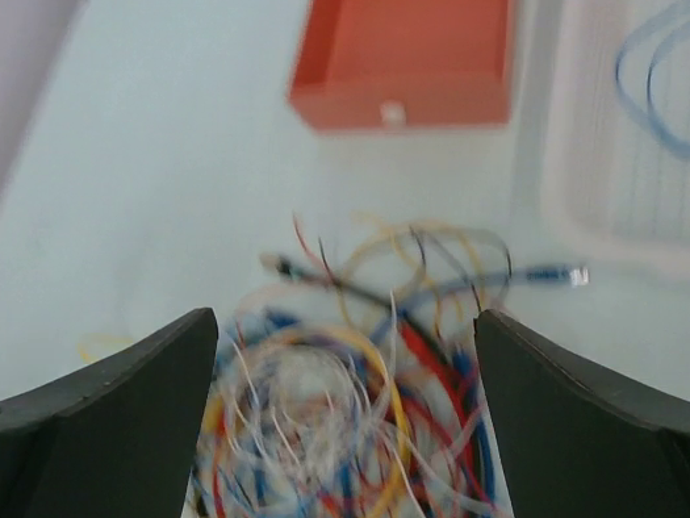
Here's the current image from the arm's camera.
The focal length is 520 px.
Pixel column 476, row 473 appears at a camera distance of 350 millimeters.
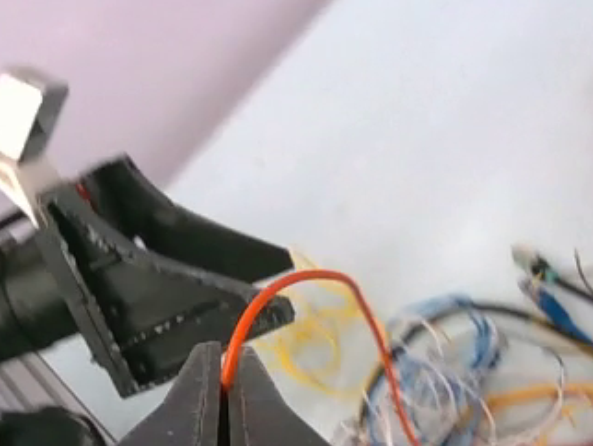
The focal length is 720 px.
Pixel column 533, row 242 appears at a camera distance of 606 millimeters.
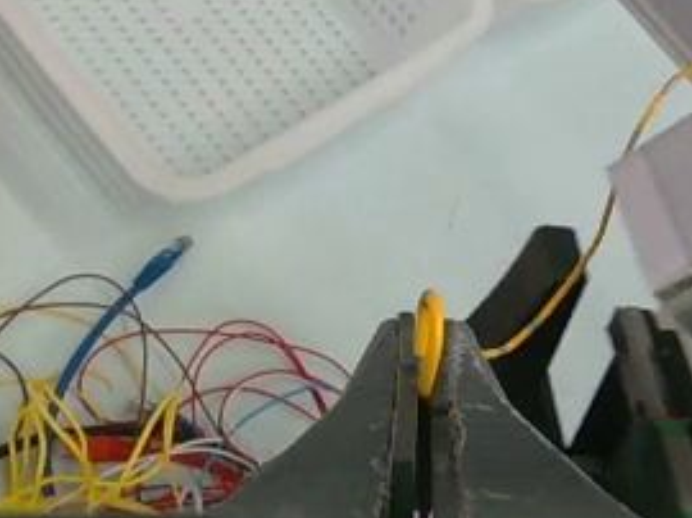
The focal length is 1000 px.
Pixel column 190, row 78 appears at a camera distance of 669 millimeters.
